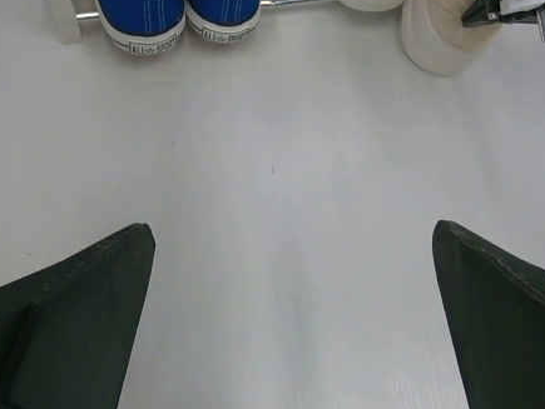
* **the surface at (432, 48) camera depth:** 459 millimeters
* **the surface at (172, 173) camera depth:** 399 millimeters
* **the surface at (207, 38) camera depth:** 413 millimeters
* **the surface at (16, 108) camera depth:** 404 millimeters
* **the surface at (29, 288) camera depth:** 97 millimeters
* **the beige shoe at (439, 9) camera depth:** 436 millimeters
